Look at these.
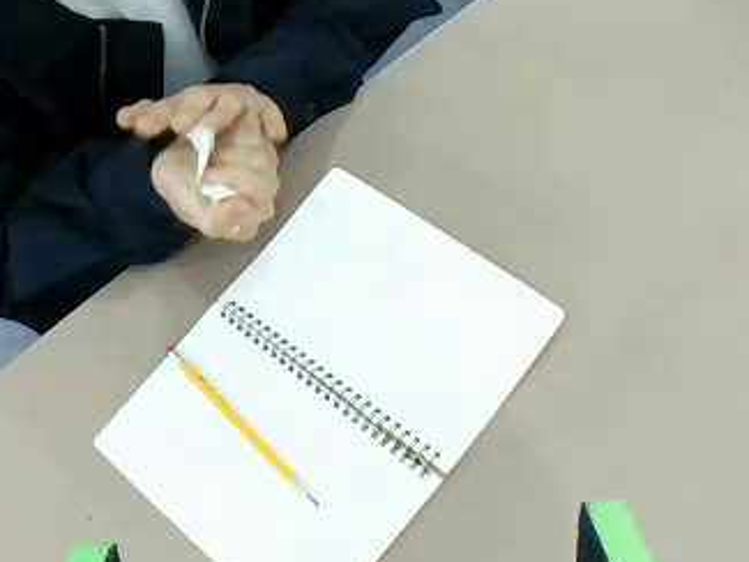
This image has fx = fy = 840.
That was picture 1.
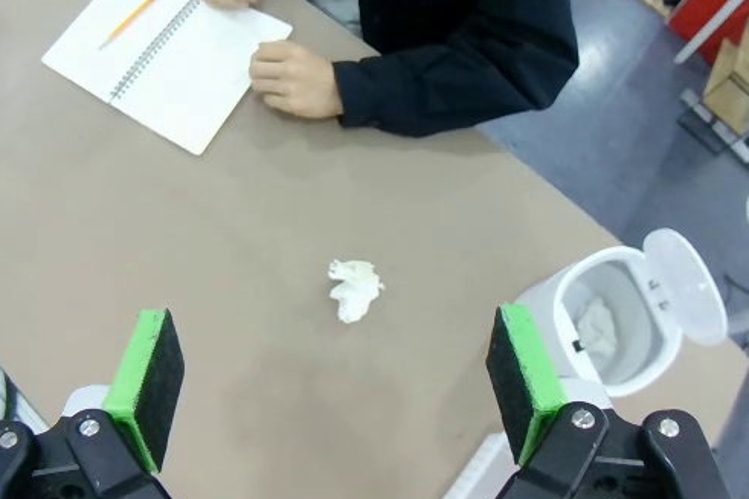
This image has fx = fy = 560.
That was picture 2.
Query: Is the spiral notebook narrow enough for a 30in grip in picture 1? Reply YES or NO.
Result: YES
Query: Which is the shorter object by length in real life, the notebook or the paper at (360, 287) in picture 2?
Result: the paper
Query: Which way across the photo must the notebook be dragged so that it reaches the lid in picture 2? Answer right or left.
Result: right
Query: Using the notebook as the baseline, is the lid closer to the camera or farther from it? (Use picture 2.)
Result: closer
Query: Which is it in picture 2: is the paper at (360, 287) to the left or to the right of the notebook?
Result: right
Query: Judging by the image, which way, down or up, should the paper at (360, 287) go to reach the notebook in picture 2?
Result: up
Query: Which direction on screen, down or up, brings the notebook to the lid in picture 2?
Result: down
